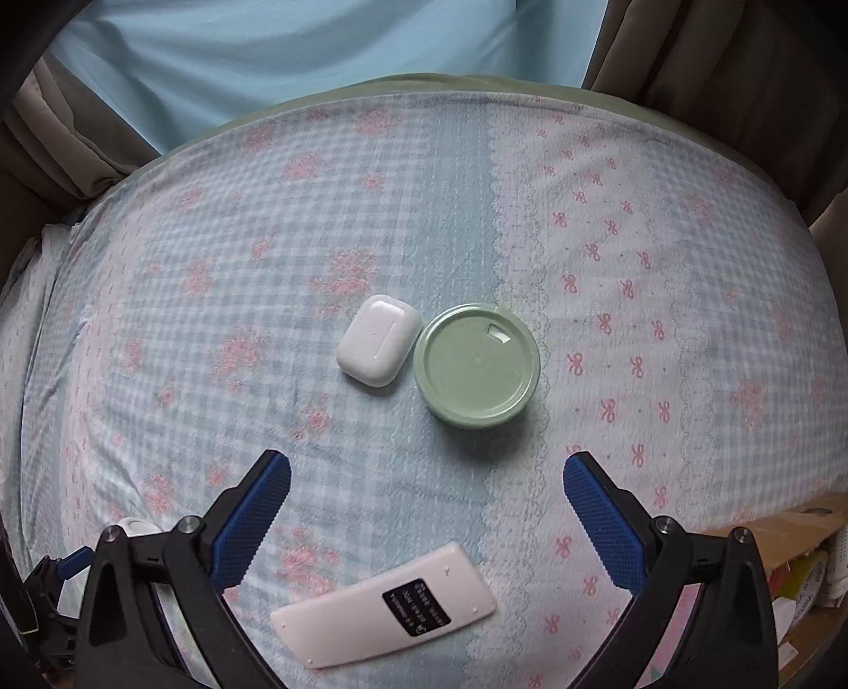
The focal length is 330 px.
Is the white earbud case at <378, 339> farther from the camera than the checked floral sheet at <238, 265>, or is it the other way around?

checked floral sheet

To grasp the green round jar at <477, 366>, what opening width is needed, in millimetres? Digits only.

68

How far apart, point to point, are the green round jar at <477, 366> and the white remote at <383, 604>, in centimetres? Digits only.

15.6

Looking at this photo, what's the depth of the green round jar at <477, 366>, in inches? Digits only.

6.7

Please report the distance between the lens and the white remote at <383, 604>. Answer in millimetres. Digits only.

158

